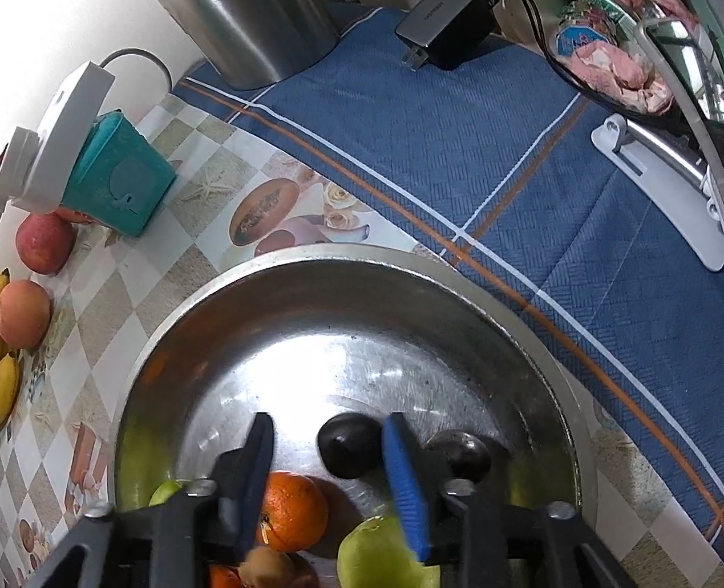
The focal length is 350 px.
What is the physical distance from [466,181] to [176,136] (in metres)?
0.27

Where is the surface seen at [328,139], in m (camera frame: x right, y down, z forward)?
(-0.020, -0.103, 0.217)

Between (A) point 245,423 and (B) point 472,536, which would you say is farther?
(A) point 245,423

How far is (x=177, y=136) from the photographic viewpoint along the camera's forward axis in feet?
0.92

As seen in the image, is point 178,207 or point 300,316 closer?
point 300,316

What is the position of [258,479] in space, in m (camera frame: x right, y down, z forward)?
(-0.027, 0.049, 0.081)

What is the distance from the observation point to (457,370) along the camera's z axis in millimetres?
142

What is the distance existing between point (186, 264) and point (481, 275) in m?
0.18

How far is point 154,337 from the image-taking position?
157mm

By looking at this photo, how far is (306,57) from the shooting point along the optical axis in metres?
0.26

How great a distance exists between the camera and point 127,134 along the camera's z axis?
196 mm

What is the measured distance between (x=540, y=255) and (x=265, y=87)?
263 millimetres

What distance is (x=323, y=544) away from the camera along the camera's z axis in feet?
0.43

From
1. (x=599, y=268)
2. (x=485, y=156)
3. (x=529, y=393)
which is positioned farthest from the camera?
(x=485, y=156)

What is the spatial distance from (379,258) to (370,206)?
61 millimetres

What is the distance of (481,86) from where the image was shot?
204 millimetres

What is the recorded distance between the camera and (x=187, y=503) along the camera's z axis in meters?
0.06

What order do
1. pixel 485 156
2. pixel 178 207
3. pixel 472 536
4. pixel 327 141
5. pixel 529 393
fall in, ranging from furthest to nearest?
pixel 178 207 → pixel 327 141 → pixel 485 156 → pixel 529 393 → pixel 472 536

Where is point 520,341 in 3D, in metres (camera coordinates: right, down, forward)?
(0.055, 0.015, 0.112)

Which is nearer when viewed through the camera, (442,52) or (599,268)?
(599,268)

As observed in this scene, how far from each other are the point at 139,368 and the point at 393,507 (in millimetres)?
145

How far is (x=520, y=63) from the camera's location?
8.11 inches

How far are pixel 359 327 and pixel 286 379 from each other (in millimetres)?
45
